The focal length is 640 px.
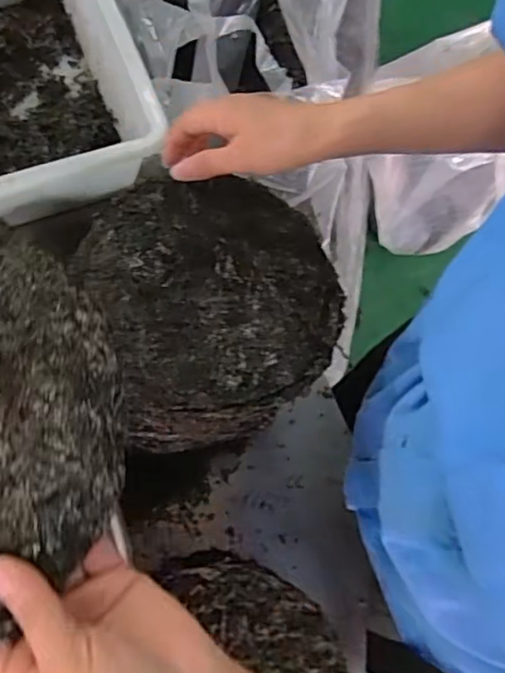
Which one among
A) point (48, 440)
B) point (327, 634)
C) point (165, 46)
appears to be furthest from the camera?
point (165, 46)

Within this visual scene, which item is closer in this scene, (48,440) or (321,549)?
(48,440)

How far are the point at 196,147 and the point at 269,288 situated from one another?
125 mm

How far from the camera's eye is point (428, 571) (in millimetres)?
401

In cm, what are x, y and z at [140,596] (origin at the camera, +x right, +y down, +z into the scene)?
(-5.4, 11.8, 31.0)

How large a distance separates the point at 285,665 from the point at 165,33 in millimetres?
699

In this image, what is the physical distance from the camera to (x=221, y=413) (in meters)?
0.47

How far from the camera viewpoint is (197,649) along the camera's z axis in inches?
11.51

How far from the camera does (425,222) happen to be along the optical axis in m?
1.47

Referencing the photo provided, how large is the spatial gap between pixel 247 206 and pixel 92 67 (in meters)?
0.31

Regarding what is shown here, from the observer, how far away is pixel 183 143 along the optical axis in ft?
1.59

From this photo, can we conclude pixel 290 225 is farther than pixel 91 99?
No

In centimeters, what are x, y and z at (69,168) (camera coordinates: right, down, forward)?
(-16.1, -14.7, 52.7)

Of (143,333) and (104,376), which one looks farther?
(143,333)

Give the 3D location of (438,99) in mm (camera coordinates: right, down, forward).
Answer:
(121, -158, 425)

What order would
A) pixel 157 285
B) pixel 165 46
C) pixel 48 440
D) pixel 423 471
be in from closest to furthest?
pixel 48 440, pixel 423 471, pixel 157 285, pixel 165 46

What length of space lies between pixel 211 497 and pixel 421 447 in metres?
0.33

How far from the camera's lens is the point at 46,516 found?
29.6 centimetres

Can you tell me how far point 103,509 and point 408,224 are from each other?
1244 millimetres

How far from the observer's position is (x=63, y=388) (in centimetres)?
30.2

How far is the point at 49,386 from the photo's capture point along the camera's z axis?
0.983ft

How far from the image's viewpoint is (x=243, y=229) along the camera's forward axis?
0.52 metres
